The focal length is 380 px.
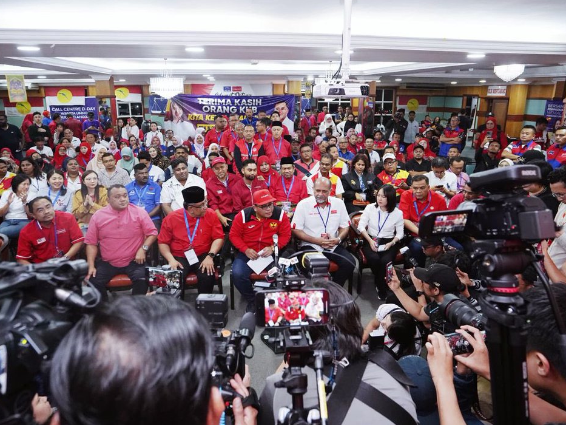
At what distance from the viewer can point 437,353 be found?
1.37 metres

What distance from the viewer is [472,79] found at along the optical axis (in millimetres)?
14025

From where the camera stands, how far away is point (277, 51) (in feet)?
17.9

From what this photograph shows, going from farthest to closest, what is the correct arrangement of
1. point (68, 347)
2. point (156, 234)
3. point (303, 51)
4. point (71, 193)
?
point (303, 51) → point (71, 193) → point (156, 234) → point (68, 347)

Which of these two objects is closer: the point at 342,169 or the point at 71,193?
the point at 71,193

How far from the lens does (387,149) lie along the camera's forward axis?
21.0 ft

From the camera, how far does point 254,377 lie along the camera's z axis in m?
2.91

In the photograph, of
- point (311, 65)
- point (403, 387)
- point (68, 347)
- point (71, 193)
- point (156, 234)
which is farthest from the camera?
point (311, 65)

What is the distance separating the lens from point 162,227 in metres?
3.75

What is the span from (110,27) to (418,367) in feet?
15.6

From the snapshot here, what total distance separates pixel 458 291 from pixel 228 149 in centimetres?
597

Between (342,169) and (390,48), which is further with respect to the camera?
(342,169)

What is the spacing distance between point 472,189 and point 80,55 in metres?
6.06

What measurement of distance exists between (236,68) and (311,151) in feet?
19.9

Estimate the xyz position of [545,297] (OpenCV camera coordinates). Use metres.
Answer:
(0.91, 0.30, 1.33)

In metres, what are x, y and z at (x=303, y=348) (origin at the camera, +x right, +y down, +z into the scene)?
(0.07, 0.45, 1.26)

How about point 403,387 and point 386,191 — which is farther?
point 386,191

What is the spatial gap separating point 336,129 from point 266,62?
10.5 feet

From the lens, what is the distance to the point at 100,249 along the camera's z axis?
3.62 meters

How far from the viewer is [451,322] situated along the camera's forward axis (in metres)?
1.71

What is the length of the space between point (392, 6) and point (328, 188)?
6.88 feet

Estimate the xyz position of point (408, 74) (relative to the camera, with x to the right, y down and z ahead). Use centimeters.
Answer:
(380, -419, 1146)

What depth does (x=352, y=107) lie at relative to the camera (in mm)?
14086
